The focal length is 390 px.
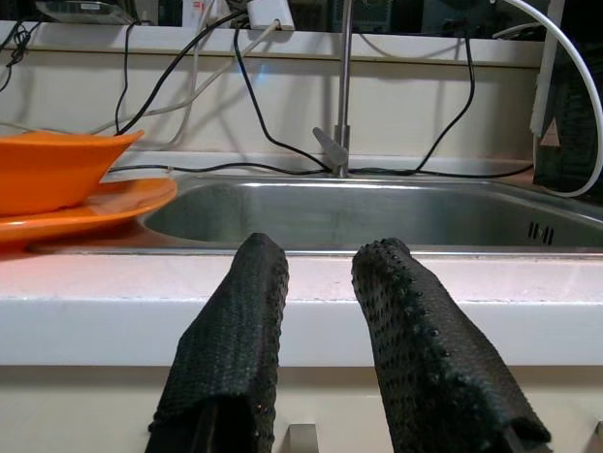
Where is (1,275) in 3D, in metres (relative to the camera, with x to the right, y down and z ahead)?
(-0.167, 0.027, 0.213)

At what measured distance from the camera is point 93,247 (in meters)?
0.249

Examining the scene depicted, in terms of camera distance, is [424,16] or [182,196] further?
[424,16]

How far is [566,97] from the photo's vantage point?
54.5 cm

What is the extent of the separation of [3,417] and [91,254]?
3.84 inches

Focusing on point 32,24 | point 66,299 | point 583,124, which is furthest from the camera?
point 32,24

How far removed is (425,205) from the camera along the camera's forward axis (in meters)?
0.637

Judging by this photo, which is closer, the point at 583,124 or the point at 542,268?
the point at 542,268

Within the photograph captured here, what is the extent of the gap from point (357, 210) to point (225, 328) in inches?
23.29

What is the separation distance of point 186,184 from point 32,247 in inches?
13.39

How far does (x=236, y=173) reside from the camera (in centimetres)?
69.6

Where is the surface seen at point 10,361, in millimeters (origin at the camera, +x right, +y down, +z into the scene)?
(-144, 67, 190)

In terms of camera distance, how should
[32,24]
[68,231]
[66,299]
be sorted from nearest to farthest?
[66,299], [68,231], [32,24]

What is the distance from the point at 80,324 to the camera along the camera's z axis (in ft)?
0.615

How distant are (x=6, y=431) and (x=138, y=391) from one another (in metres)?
0.080

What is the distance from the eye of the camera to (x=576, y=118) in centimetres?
52.9

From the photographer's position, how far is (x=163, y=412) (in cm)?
5.8

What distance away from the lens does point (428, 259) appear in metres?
0.255

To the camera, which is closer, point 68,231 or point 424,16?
point 68,231

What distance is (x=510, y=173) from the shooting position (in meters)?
0.721

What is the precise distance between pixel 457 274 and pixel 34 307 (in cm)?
22.8

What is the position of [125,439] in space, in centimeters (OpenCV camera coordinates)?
(-10.0, 12.1, 21.8)

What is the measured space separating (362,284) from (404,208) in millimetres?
567
